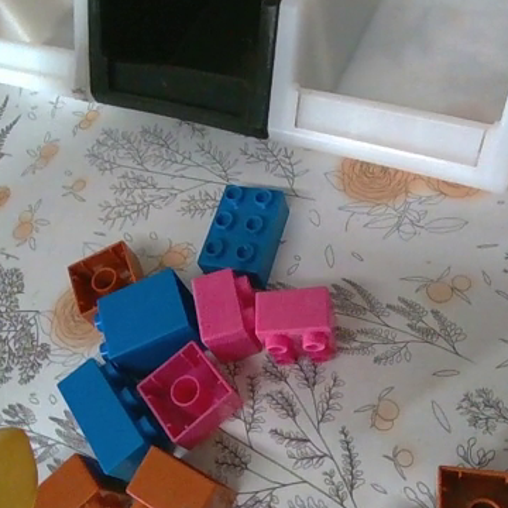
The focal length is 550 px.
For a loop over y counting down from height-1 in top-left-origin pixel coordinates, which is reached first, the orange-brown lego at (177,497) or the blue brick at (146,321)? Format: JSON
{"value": "the orange-brown lego"}
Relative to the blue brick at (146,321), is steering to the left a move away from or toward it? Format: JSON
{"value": "toward"}
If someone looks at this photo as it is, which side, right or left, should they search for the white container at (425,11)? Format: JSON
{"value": "right"}
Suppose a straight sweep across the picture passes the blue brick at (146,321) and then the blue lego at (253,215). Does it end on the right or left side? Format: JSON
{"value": "right"}
